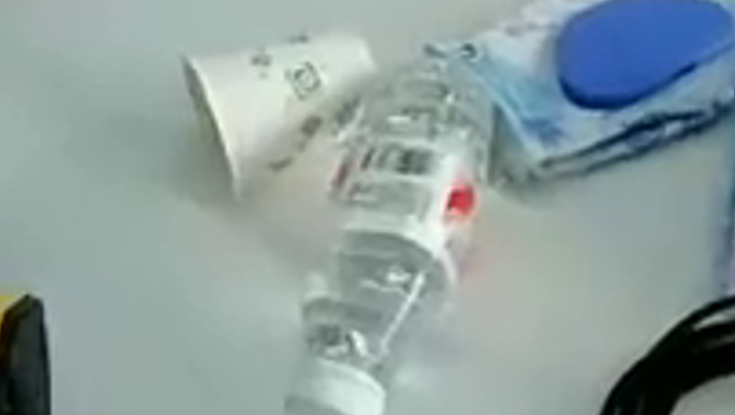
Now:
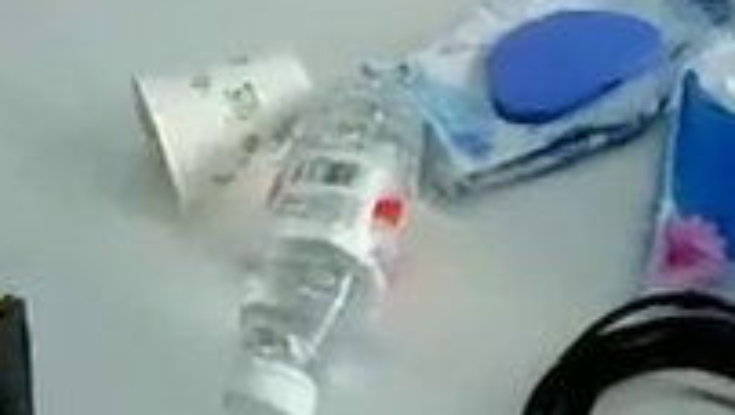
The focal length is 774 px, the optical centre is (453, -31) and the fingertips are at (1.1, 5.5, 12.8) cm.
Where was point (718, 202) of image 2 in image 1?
out of view
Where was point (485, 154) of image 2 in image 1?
[557, 141]
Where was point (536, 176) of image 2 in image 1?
[610, 165]
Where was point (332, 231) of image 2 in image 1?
[405, 224]
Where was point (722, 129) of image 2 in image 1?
out of view
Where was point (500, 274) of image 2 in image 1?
[572, 267]
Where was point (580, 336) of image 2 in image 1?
[663, 336]
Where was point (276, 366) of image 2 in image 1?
[343, 368]
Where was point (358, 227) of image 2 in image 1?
[431, 219]
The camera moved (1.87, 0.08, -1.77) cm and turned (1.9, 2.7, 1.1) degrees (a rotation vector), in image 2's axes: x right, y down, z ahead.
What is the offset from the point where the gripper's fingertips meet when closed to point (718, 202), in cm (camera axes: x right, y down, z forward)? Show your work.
Same point in image 1: out of view, so can't triangulate
Depth by eye ≈ 30.7 cm
Right of the camera ≈ 11.3 cm
Down from the camera ≈ 9.9 cm
Offset = (right, down, depth) − fingertips = (11.3, 9.9, 30.7) − (1.1, 5.5, 12.8) = (10.2, 4.4, 17.9) cm
Between the fingers? no
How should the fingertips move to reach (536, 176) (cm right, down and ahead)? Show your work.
Same point in image 1: (610, 165)
Lens distortion: too large to triangulate
Depth by eye ≈ 37.6 cm
Right of the camera ≈ 4.1 cm
Down from the camera ≈ 10.3 cm
Offset = (right, down, depth) − fingertips = (4.1, 10.3, 37.6) − (1.1, 5.5, 12.8) = (3.0, 4.8, 24.8) cm
Between the fingers? no
